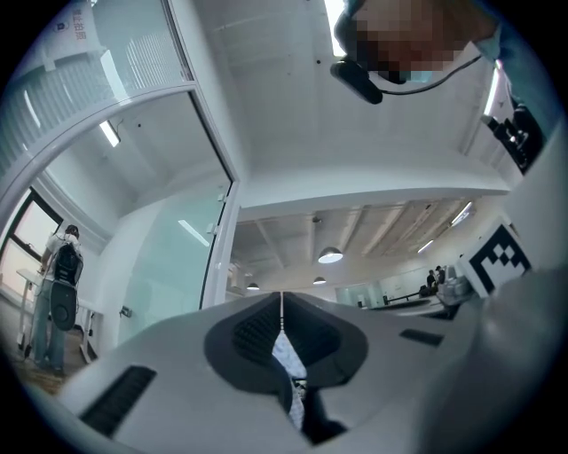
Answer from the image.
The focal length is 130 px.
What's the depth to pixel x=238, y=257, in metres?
5.257 metres
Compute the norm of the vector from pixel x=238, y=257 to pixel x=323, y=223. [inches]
141.5 inches
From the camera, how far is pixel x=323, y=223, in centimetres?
417.8 centimetres
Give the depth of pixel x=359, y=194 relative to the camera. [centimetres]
118.6 centimetres
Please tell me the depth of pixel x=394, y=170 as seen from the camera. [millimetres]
1298 millimetres
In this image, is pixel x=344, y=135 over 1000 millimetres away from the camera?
yes
